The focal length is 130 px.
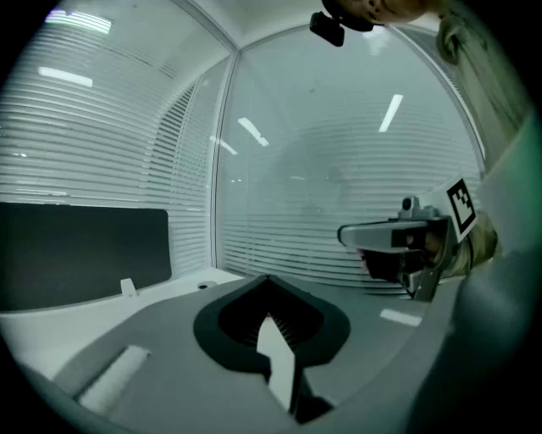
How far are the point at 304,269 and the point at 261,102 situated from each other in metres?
0.693

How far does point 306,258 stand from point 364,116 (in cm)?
50.9

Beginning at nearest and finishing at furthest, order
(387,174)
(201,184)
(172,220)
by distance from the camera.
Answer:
(387,174)
(172,220)
(201,184)

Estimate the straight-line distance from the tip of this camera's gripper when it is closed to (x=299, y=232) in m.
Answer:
0.308

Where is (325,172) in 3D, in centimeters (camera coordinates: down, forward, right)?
(-13.6, 36.3, 16.7)

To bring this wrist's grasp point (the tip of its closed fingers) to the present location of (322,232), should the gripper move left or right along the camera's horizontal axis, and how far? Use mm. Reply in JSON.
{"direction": "right", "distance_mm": 149}

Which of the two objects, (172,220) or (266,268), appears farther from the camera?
(266,268)

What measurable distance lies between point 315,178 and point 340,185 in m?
0.080

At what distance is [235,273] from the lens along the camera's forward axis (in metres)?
0.528

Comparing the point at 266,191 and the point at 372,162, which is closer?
the point at 372,162

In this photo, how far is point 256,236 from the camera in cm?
47.7

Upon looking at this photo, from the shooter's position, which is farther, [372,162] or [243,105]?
[243,105]

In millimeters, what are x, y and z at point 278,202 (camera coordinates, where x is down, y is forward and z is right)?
(-50, 433, 24)

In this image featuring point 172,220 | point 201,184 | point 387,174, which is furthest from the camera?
point 201,184

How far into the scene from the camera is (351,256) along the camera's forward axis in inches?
13.24

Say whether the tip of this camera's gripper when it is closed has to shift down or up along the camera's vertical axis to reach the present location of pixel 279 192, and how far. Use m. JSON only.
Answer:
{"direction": "up", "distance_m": 0.135}

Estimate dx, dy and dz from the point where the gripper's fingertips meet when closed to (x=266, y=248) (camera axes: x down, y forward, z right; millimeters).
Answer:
(65, 351, -26)

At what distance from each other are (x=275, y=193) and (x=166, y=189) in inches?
14.18

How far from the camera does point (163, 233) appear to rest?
299mm

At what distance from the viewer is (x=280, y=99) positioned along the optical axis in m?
0.409

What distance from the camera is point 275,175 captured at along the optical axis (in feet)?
1.418

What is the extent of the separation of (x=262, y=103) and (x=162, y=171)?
1.559ft

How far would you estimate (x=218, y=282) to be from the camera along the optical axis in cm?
40.3

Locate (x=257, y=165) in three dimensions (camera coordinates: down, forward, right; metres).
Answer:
(-0.193, 0.462, -0.054)

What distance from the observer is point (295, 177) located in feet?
1.327

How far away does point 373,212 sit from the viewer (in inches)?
12.08

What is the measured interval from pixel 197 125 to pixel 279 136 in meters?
0.324
